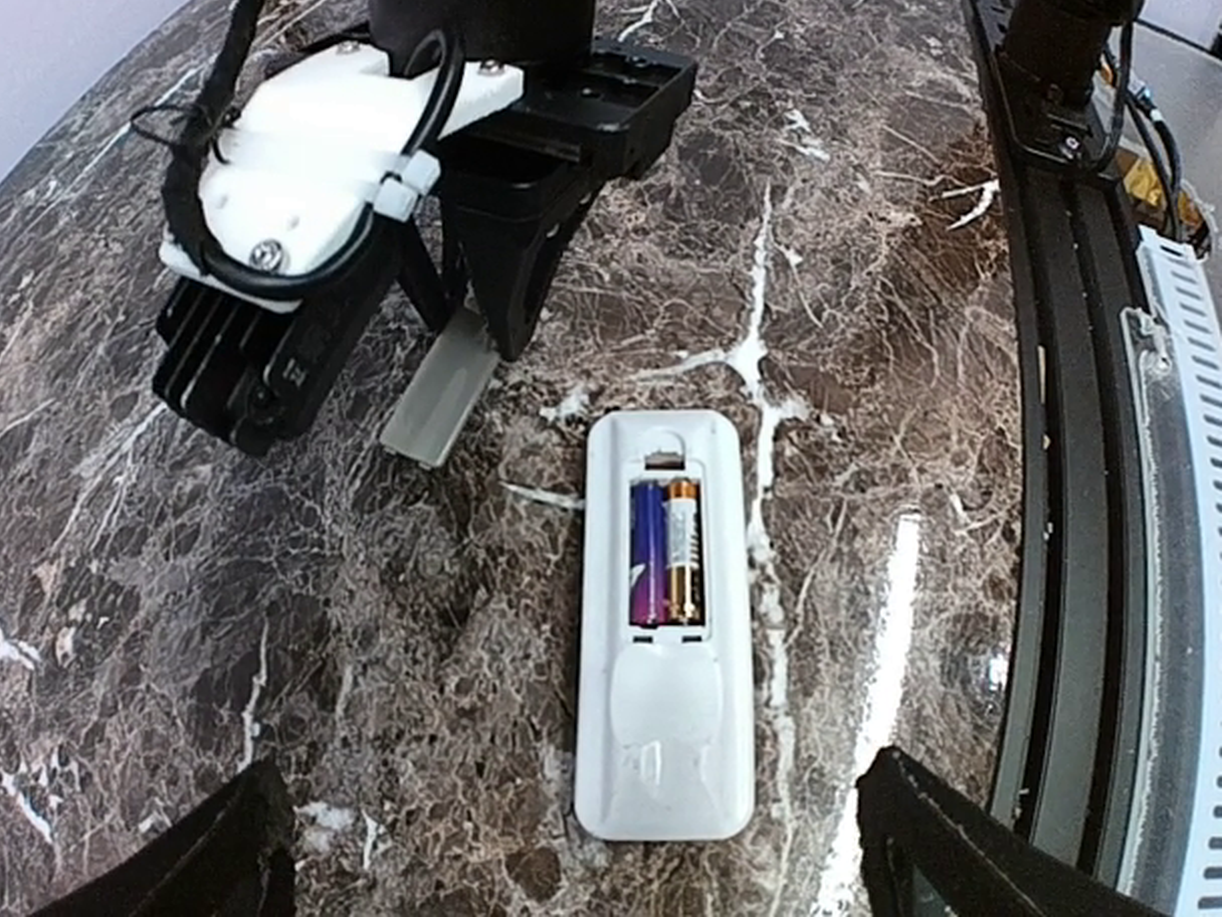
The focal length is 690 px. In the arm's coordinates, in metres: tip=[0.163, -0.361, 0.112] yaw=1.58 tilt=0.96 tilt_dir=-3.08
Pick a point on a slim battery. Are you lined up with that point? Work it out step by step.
Slim battery: at (648, 606)
Spot straight below the gripper: (600, 804)
Error right in the image ~ 0.015 m
Error up in the image ~ 0.055 m
Image right, in the arm's axes = (cos(yaw), sin(yaw)) = (cos(1.58), sin(1.58)) = (-0.009, 1.000)
Image up, in the arm's axes = (-sin(yaw), cos(yaw)) = (-1.000, -0.009)
Move = error right * image right + error up * image up = 0.015 * (-0.009, 1.000) + 0.055 * (-1.000, -0.009) = (-0.055, 0.015) m
New position = tip + move = (0.163, -0.361) + (-0.055, 0.015) = (0.108, -0.346) m
Distance to move = sqrt((-0.055)**2 + 0.015**2) = 0.057 m
Lined up (within 0.02 m)? 0.057 >= 0.02, so no
